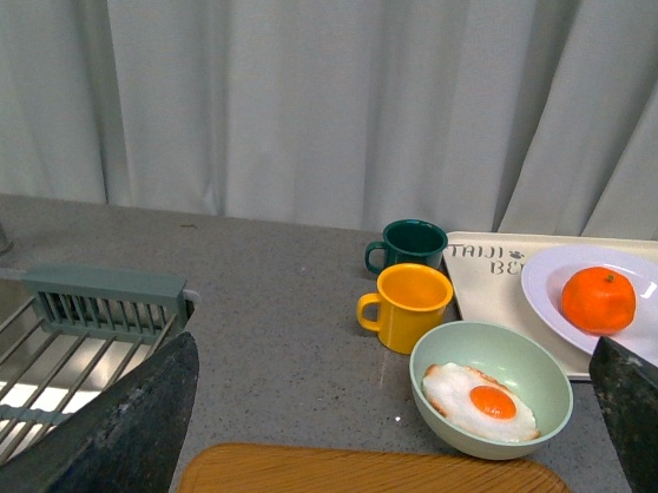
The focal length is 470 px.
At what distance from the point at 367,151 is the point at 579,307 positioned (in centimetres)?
32.9

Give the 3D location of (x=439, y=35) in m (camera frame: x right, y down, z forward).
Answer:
(0.129, -0.247, 0.554)

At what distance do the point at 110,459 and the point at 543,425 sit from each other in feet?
1.281

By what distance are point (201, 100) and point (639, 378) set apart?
645 millimetres

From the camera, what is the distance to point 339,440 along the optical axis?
1.286 feet

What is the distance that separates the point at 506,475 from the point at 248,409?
0.223 m

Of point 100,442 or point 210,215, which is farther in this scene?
point 210,215

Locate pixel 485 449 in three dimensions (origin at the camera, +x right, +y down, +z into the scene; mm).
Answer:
(118, 154, 345)

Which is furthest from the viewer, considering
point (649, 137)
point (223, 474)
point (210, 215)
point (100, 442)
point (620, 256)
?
point (210, 215)

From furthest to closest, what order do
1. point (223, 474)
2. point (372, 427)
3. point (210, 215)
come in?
point (210, 215), point (372, 427), point (223, 474)

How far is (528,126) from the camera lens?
599mm

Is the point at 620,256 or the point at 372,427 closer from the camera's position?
the point at 372,427

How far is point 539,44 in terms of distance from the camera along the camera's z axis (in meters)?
0.548

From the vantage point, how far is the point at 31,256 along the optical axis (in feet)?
2.060

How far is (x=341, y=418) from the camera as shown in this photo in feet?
1.352

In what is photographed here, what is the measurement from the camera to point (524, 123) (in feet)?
1.960

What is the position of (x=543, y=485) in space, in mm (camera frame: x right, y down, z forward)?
(165, 185, 349)

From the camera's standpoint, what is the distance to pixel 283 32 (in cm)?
57.1

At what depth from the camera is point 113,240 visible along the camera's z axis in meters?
0.664

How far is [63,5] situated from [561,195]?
0.685 meters

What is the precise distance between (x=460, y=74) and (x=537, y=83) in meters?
0.097

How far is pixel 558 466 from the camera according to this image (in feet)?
1.236

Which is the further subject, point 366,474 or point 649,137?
point 649,137
